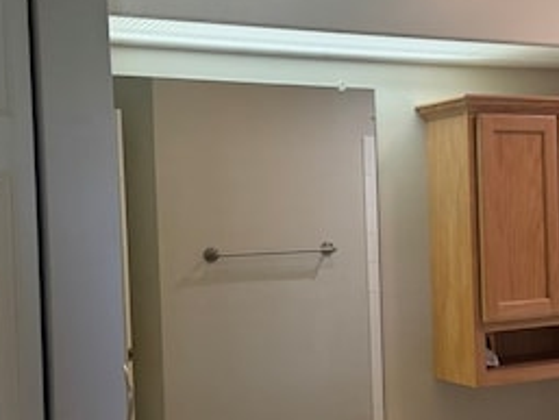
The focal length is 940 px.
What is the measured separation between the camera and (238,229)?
8.41 feet

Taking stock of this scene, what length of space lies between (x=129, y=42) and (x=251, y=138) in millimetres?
403

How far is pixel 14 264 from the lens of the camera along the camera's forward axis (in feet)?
5.67

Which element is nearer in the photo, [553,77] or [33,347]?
[33,347]

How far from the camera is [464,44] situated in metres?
2.61

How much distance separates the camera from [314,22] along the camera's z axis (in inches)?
94.4

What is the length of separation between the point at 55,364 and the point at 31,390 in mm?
67

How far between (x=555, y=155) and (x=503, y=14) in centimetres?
45

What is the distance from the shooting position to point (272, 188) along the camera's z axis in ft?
8.56

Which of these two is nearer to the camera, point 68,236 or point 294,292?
point 68,236

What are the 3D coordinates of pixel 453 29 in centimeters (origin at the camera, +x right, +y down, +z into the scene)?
(48, -49, 254)

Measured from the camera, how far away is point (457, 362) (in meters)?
2.72

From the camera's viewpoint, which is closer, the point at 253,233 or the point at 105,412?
the point at 105,412

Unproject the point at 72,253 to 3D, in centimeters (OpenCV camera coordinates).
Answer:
(-36, 8, 173)

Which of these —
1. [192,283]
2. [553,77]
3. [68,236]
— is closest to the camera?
[68,236]

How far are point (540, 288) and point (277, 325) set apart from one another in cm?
79

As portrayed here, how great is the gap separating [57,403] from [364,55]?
1.42m

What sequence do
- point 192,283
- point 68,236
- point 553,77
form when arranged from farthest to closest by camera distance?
point 553,77 → point 192,283 → point 68,236

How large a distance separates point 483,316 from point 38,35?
150 cm

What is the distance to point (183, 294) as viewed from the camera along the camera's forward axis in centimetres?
250

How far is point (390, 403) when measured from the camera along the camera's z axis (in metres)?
2.77

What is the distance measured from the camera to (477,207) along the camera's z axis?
8.70ft

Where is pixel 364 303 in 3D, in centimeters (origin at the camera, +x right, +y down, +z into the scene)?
(25, 27, 273)
